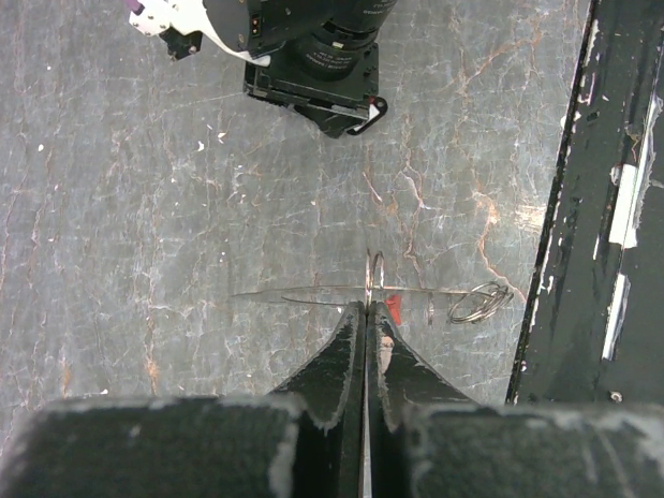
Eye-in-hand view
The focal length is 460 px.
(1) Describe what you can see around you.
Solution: I see a worn grey surface covered in cracks and scratches, with a thin wire object lying across it near my dark gripper fingers. Part of a black and white mechanical device is at the top, and a scuffed black strip runs down the right side.
(2) Compared with the black rail located at (566,263), is the spot at (18,320) closer to the camera? Return JSON.
Solution: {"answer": false}
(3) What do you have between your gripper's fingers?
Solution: The tips of my dark fingers are at a thin metal wire whisk-like object.
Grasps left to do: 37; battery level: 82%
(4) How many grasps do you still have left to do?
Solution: I have 37 grasps left to do.
(5) Could you work out the distance between the spot at (223,316) and the black rail located at (566,263) (cm)? Return JSON.
Solution: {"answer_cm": 31.9}
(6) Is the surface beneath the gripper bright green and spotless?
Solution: No, the surface is grey and covered with cracks and scratches.
